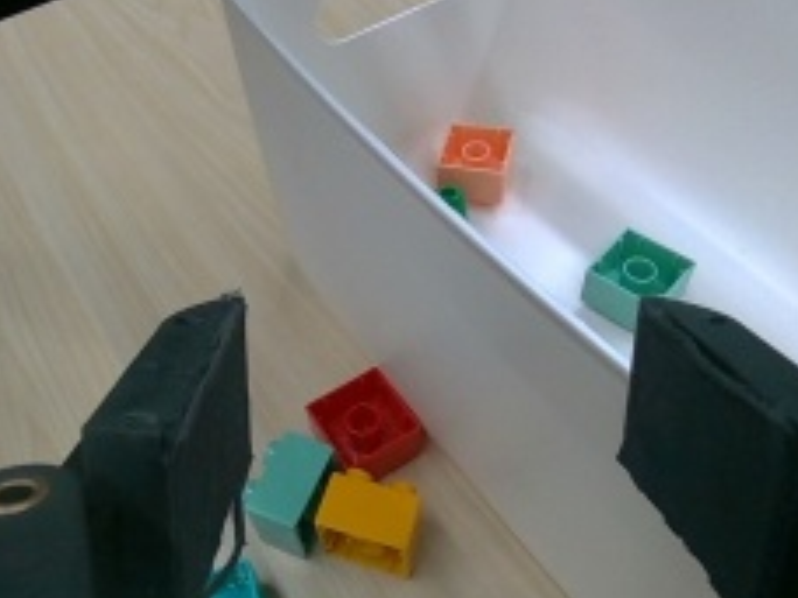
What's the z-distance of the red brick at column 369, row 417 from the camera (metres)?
Depth: 0.284 metres.
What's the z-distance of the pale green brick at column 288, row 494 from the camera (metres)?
Depth: 0.252 metres.
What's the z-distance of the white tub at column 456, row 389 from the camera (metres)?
Depth: 0.227 metres.
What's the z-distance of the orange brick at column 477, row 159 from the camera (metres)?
Depth: 0.347 metres.
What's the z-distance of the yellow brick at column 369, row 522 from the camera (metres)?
Depth: 0.245 metres.
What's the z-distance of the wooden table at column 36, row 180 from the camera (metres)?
Depth: 0.402 metres.
